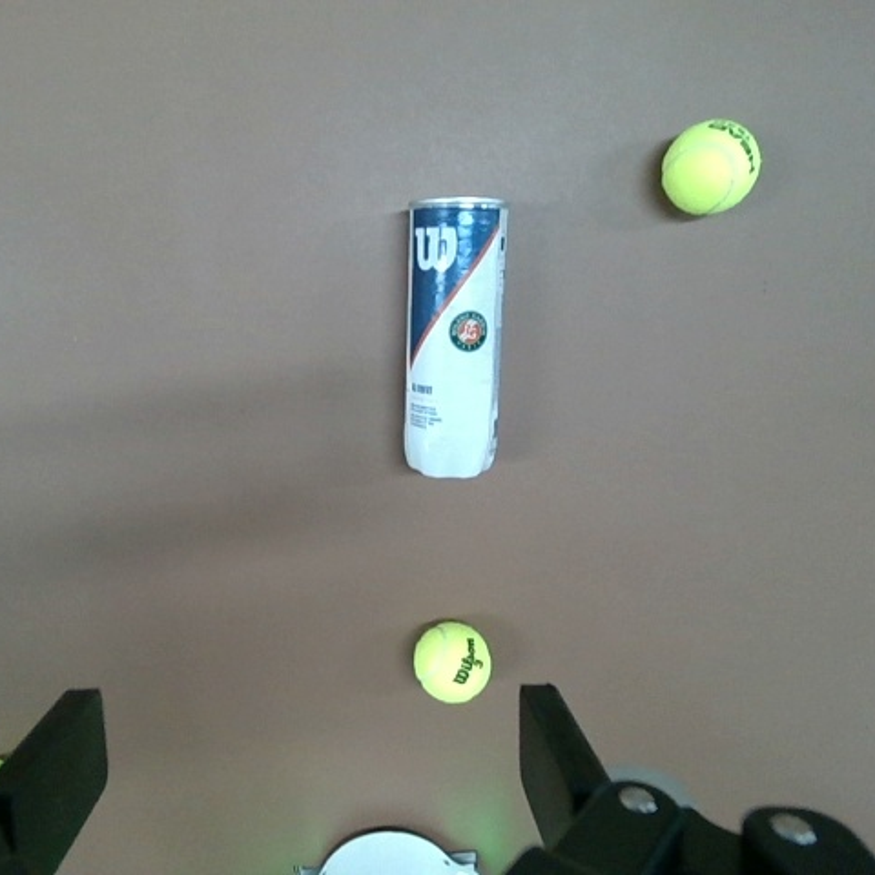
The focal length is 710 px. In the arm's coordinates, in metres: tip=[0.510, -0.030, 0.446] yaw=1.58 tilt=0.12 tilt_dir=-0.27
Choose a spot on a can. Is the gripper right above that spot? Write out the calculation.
Can: at (454, 232)
Going straight down, the gripper lands at: (358, 388)
Gap right in the picture ≈ 0.072 m
Gap up in the picture ≈ 0.123 m
Picture right, in the arm's axes = (cos(yaw), sin(yaw)) = (cos(1.58), sin(1.58)) = (-0.009, 1.000)
Picture up, in the arm's axes = (-sin(yaw), cos(yaw)) = (-1.000, -0.009)
Move = gap right * picture right + gap up * picture up = 0.072 * (-0.009, 1.000) + 0.123 * (-1.000, -0.009) = (-0.124, 0.071) m
New position = tip + move = (0.510, -0.030) + (-0.124, 0.071) = (0.386, 0.041) m
Length of the move = sqrt((-0.124)^2 + 0.071^2) = 0.143 m
Lined up (within 0.02 m)? 0.143 >= 0.02, so no
